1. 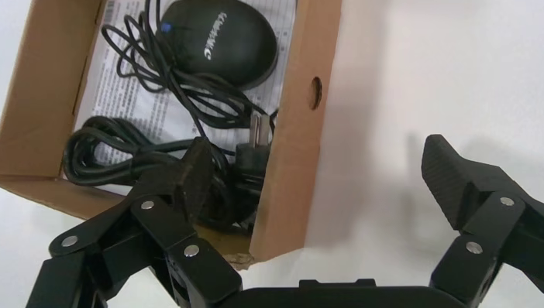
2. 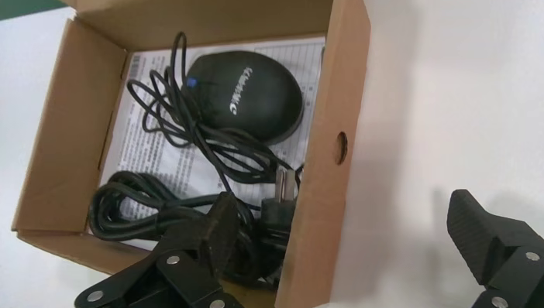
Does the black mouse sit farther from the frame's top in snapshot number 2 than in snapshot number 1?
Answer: yes
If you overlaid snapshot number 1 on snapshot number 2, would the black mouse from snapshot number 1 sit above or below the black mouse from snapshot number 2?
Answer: above
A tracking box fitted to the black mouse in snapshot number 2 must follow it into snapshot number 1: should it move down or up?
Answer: up
